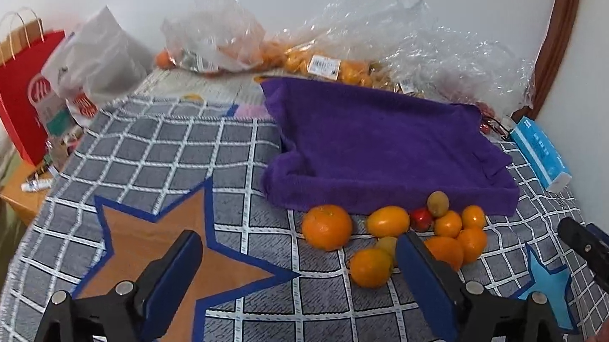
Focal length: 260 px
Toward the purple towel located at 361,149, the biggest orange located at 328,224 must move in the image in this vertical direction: up.
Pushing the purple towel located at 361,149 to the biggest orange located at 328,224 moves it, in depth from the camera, closer
